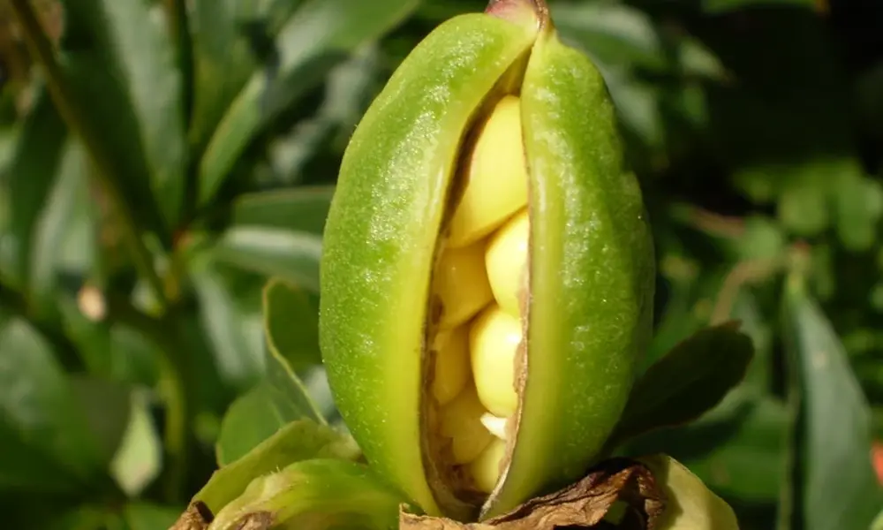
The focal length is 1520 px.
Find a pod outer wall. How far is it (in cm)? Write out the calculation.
Pixel: (400, 236)
Endpoints: (365, 455), (449, 20)
Size in the image = sqrt((449 - 365)^2 + (455 - 20)^2) = 443 px
Real size: about 3.1 cm
Distance = focal length * real size / size in the image = 1520 * 3.1 / 443 = 10.6 cm
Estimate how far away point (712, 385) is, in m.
0.129
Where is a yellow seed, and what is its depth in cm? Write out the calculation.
Pixel: (493, 177)
Endpoints: (471, 242), (516, 97)
Size in the image = sqrt((516 - 471)^2 + (242 - 97)^2) = 152 px
Real size: about 1.1 cm
Distance = focal length * real size / size in the image = 1520 * 1.1 / 152 = 11.0 cm
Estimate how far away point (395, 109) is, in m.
0.105
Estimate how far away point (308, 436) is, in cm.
11.6
